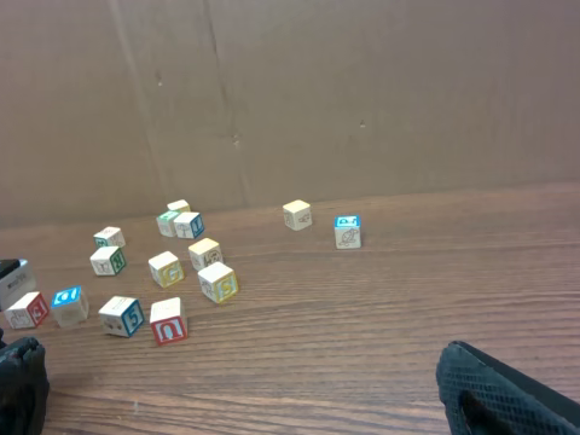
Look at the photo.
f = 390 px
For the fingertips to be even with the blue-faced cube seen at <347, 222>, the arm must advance 36 cm.
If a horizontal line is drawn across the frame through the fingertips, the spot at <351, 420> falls below it.
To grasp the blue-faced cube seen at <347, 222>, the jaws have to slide right.
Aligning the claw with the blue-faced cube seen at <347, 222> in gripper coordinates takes 11 cm right and 14 cm down.
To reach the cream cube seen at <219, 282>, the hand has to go left.
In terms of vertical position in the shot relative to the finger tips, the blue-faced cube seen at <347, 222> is further up.
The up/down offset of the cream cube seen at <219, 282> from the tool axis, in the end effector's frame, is 17 cm down.
